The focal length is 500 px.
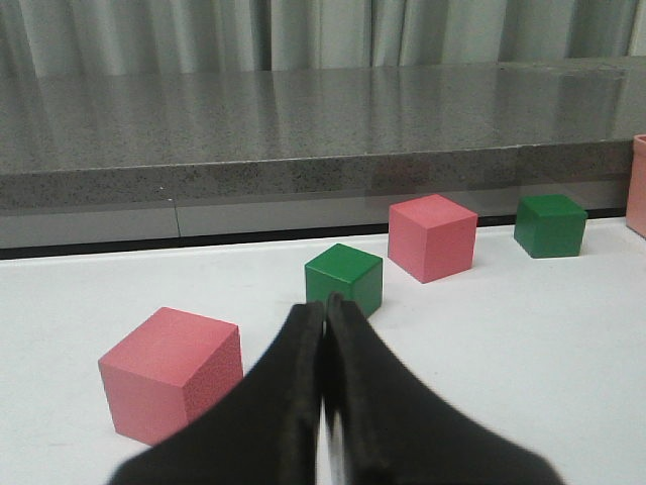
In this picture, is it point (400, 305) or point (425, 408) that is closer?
point (425, 408)

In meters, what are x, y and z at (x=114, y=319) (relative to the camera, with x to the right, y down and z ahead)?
(-0.178, 0.083, 0.427)

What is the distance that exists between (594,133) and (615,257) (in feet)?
0.468

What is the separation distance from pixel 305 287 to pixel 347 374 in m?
0.387

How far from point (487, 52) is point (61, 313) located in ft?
2.997

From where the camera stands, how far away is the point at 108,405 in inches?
12.24

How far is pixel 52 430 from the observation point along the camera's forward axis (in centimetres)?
32.2

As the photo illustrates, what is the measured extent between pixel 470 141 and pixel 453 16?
568 millimetres

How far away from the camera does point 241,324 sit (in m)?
0.418

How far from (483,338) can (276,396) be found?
35.5 cm

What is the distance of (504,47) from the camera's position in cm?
103.1

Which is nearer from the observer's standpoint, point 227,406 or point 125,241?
point 227,406

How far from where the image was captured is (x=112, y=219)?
52.2cm

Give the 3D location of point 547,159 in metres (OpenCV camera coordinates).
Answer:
(0.238, -0.067, 0.532)

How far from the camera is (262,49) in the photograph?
1.034 metres

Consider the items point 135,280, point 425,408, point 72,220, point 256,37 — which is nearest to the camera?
point 425,408

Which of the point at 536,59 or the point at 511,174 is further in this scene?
the point at 536,59

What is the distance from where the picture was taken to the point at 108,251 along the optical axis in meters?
0.536

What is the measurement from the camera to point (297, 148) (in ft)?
1.771

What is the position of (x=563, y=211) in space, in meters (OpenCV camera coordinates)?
(0.234, -0.010, 0.488)

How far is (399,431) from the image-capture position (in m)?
0.062

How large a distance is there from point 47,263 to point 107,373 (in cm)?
26.8

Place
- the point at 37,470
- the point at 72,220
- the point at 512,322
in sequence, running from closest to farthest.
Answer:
the point at 37,470 < the point at 512,322 < the point at 72,220
